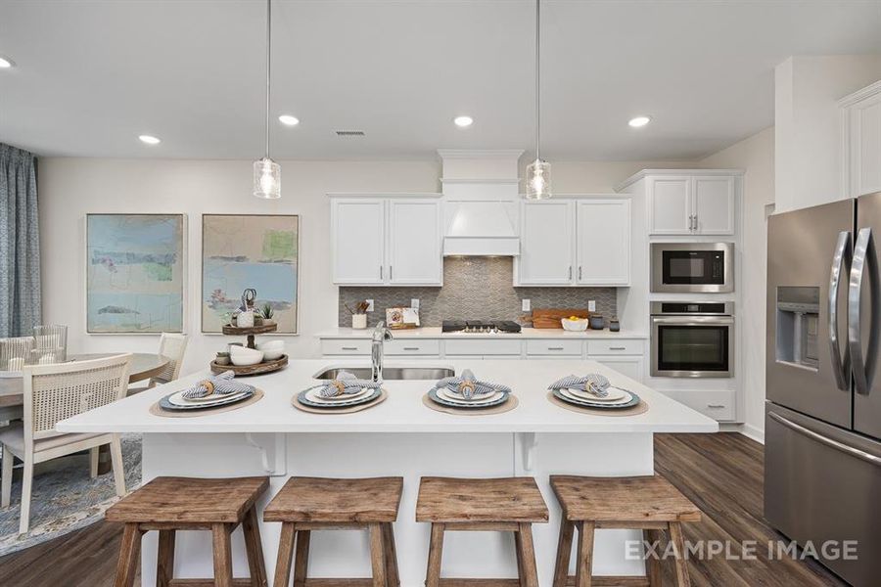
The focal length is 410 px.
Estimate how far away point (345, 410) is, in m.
1.459
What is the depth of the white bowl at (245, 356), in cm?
192.6
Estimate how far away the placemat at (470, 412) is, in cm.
146.2
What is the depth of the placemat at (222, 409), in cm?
143.2
